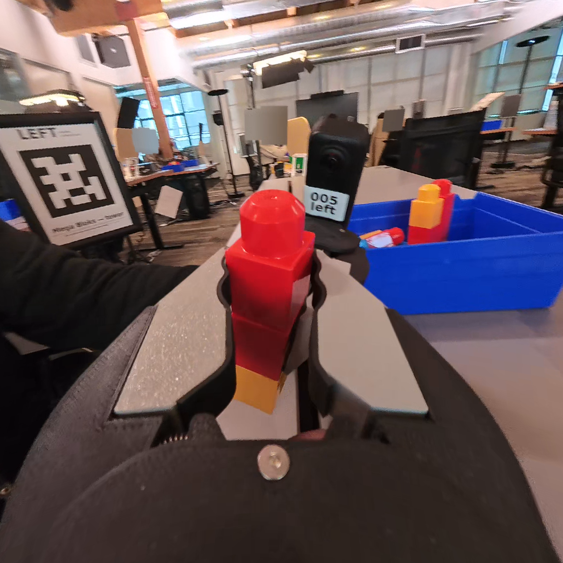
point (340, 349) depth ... 7.8 cm.
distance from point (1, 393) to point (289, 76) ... 174.7 cm.
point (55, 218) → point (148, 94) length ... 481.4 cm.
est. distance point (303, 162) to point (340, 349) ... 187.6 cm.
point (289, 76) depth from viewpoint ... 145.9 cm.
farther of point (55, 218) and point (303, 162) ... Point (303, 162).
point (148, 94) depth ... 418.7 cm.
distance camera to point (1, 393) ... 31.1 cm.
